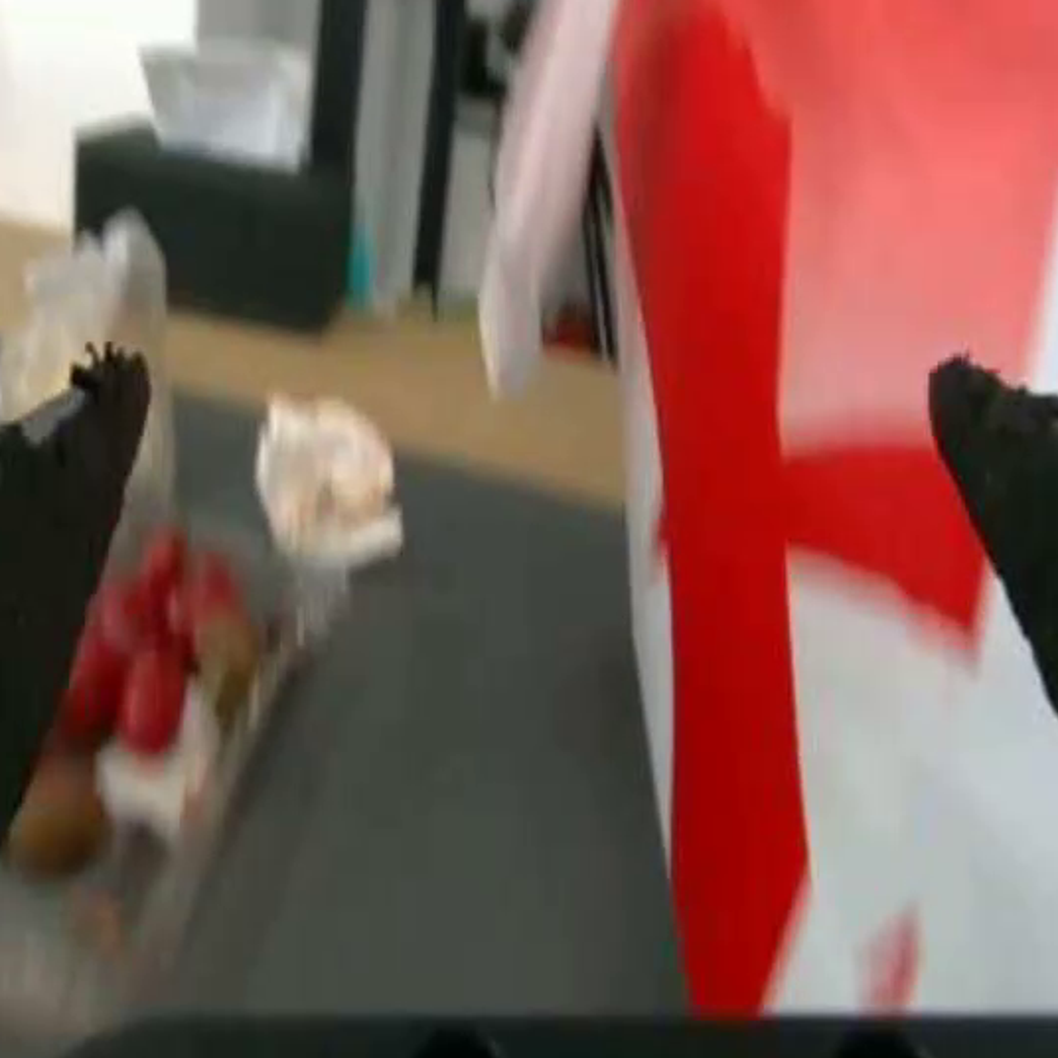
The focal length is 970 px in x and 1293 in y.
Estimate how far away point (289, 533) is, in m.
0.472
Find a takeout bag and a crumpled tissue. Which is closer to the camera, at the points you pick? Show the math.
Takeout bag: at (899, 269), depth ≈ 18.3 cm
Crumpled tissue: at (332, 466), depth ≈ 48.6 cm
Comparison: 18.3 < 48.6
Answer: takeout bag
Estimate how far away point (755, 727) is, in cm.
21.5
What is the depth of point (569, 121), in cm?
23.8
